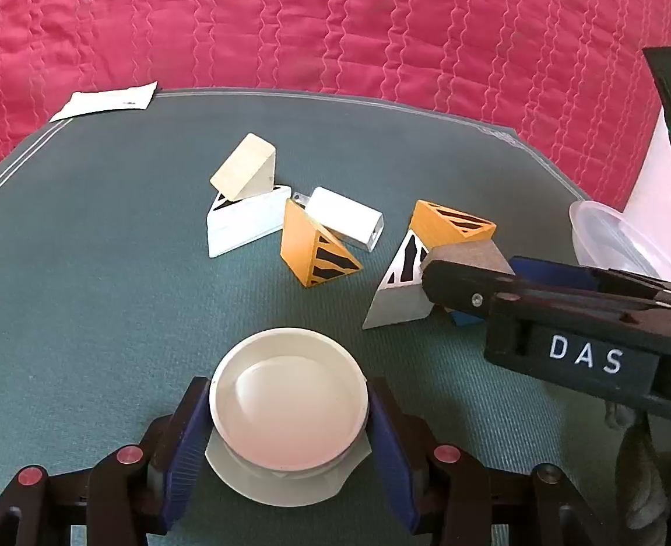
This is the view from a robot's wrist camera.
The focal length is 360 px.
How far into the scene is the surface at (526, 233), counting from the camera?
Approx. 29.6cm.
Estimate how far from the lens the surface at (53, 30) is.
Approx. 34.4cm.
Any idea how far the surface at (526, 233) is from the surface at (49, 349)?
Approx. 36.2cm.
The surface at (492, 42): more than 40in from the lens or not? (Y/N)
N.
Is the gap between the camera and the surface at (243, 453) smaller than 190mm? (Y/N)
Y.
